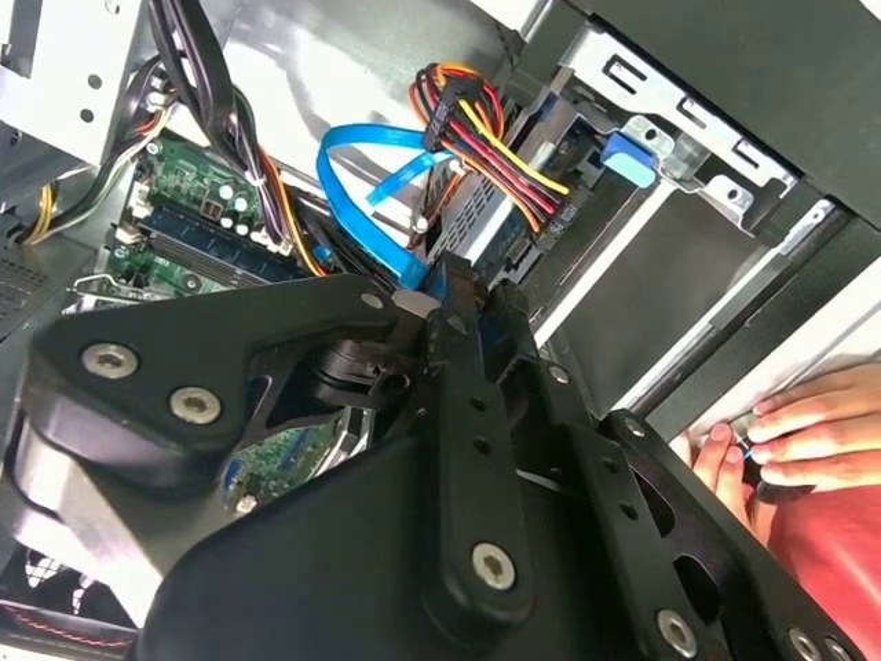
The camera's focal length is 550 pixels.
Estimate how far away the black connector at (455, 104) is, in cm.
16.6
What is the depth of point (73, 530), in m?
0.07
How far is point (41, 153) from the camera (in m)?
0.20
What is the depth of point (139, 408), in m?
0.07
